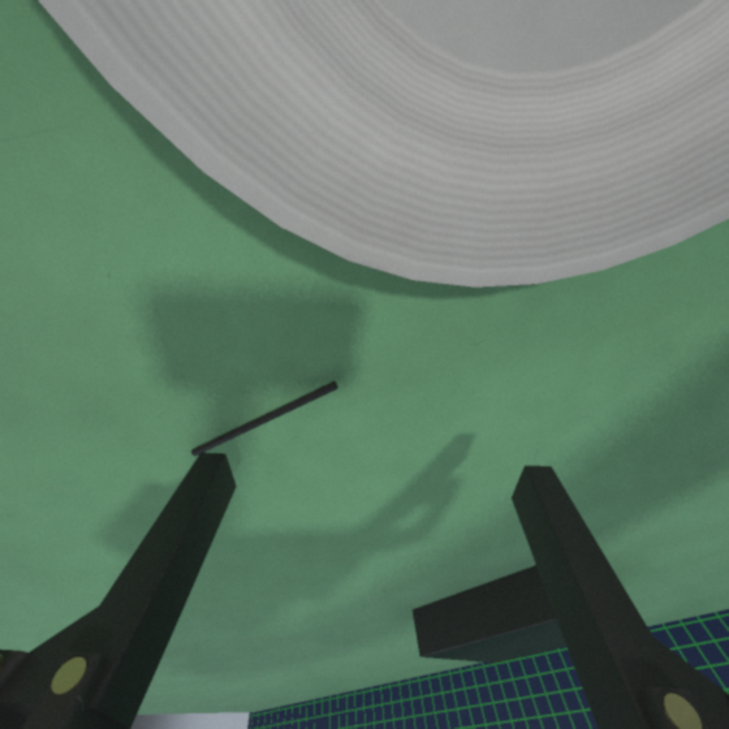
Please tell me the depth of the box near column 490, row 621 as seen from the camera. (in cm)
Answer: 25.2 cm
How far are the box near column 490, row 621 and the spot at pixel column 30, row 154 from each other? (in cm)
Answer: 34.5 cm
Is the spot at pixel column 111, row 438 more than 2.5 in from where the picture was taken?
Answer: Yes
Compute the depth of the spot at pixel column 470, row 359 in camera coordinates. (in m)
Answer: 0.108 m
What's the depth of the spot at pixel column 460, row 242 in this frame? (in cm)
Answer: 6.7 cm
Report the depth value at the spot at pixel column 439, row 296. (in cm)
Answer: 9.2 cm
